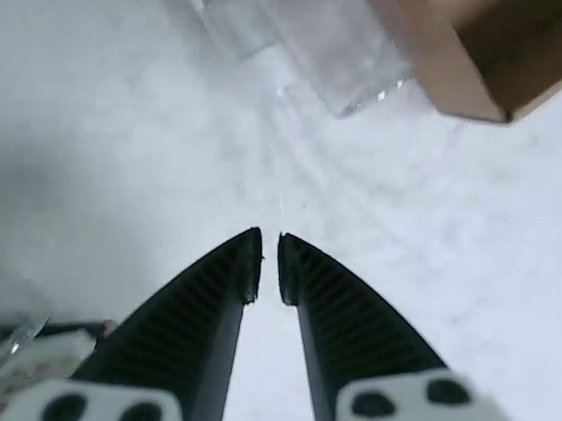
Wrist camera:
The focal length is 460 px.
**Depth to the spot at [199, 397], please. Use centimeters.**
Approximately 8.5 cm

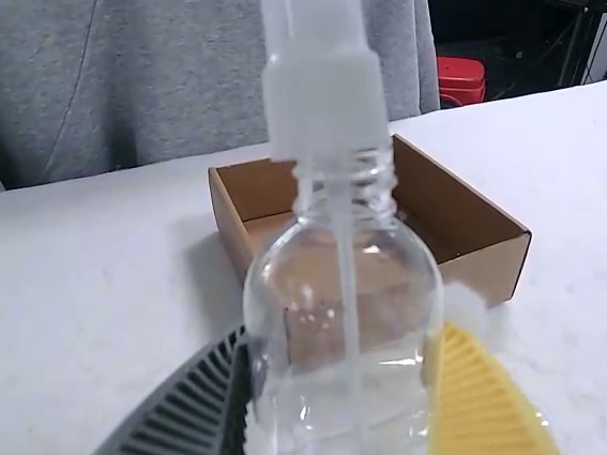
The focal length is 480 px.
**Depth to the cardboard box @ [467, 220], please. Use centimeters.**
Approximately 31.8 cm

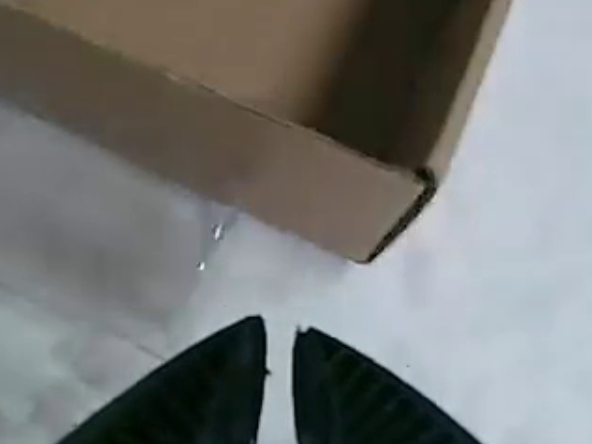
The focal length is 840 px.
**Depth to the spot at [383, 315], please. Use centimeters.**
Approximately 20.9 cm

